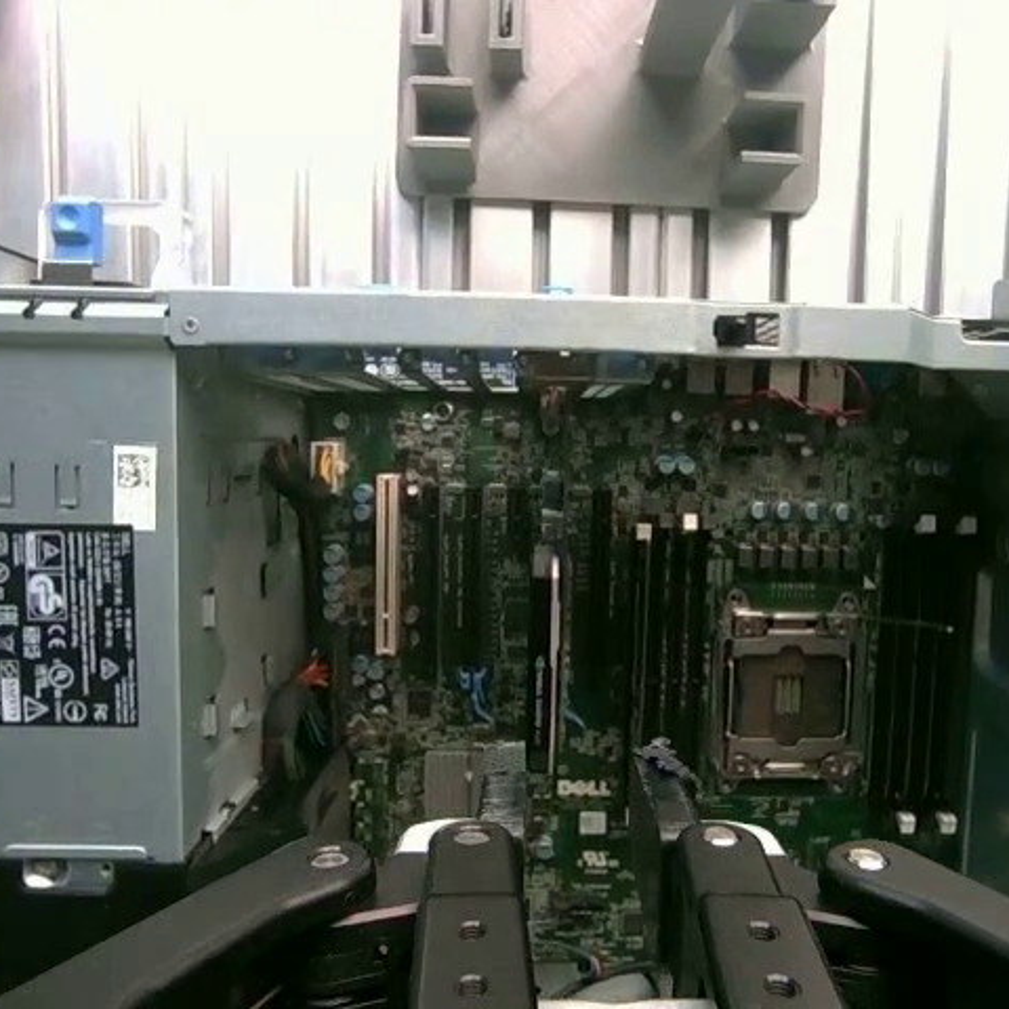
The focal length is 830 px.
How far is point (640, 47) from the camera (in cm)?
39.9
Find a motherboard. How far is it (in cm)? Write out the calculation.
Pixel: (680, 568)
Edge pixels: (331, 689), (960, 638)
Span in the image = √((960 - 331)² + (689 - 638)²) = 631 px
Real span ≈ 30.9 cm
Distance = focal length · real span / span in the image = 830 · 30.9 / 631 = 40.6 cm
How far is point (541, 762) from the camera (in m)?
0.405
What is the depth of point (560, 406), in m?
0.398
